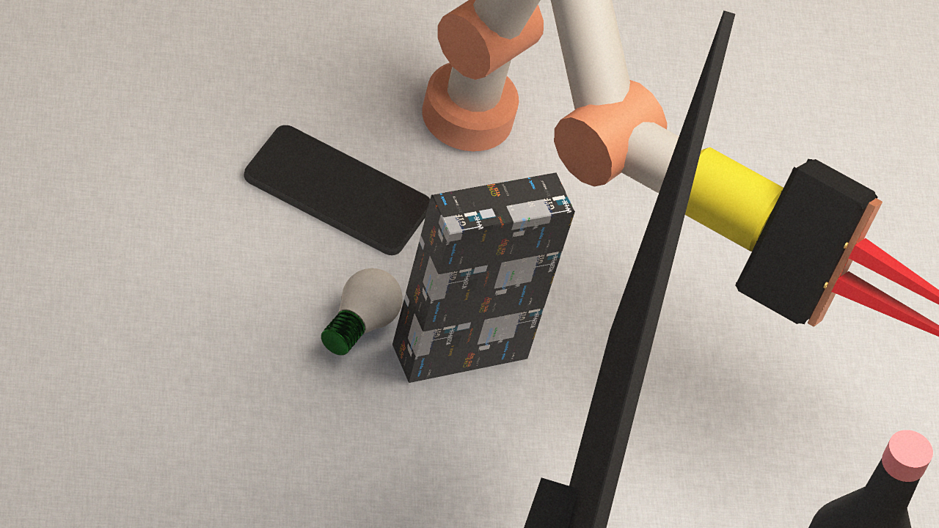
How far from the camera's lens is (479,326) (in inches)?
88.61

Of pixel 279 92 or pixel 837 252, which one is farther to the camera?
pixel 279 92

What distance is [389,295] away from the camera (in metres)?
2.27

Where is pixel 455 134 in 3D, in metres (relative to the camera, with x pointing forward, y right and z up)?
(2.421, -0.012, 0.106)

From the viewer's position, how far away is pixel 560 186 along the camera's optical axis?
85.95 inches

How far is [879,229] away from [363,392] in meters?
0.49

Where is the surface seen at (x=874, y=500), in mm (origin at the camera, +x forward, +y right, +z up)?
(1971, 271, -158)

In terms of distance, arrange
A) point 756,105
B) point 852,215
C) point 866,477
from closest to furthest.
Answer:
point 852,215
point 866,477
point 756,105

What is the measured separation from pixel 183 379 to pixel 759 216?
17.93 inches

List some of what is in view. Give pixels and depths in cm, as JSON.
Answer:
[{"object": "phone", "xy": [337, 189], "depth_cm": 237.7}]

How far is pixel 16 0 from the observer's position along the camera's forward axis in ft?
8.05

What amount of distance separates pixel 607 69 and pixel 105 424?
18.14 inches

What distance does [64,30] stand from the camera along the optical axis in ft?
8.01

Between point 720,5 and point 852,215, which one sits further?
point 720,5

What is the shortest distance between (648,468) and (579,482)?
34.1 centimetres

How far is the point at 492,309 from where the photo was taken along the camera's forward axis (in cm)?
223.8

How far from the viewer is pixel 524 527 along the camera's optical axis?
1.93 metres

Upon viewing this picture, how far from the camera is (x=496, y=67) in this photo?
7.739ft
